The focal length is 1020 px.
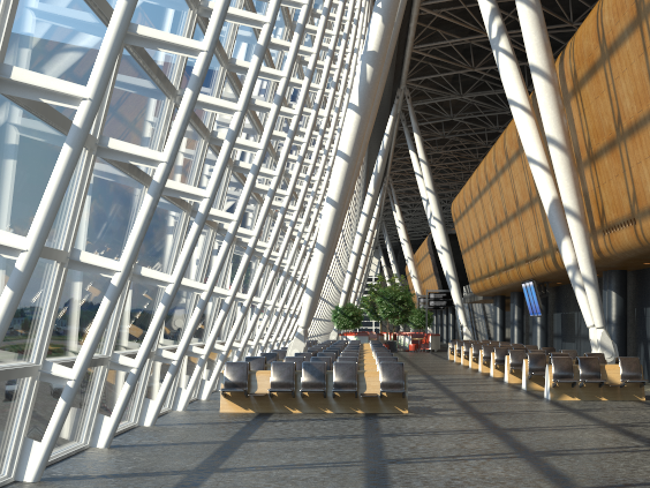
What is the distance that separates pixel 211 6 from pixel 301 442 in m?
5.55

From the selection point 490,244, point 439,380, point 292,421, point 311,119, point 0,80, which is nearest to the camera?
point 0,80

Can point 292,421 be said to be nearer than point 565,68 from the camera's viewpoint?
Yes

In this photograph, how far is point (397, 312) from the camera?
57.2m

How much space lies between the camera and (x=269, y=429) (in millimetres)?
14491

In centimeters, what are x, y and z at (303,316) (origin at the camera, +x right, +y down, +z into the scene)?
(-53, 181, 2520)

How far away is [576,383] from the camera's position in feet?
67.2

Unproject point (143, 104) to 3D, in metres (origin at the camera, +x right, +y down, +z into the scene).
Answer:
(-2.02, -1.54, 11.46)

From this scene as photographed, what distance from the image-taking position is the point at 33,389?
964 centimetres

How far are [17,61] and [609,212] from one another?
17.8 m

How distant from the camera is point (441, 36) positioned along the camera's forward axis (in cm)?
5582

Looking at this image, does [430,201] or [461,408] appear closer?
[461,408]

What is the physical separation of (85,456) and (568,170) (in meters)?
16.0

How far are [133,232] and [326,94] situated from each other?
1704cm

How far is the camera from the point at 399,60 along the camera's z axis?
50383mm

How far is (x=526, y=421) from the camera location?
15794 mm

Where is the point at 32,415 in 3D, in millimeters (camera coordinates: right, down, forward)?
(-2929, 1721, 10043)

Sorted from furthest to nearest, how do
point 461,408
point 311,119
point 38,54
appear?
point 311,119 > point 461,408 > point 38,54

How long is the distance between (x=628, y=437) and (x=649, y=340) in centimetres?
1401

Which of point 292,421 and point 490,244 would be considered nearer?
point 292,421

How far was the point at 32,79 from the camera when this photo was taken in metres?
7.16

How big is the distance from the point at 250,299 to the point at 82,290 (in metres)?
9.79

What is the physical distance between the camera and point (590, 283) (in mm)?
24796
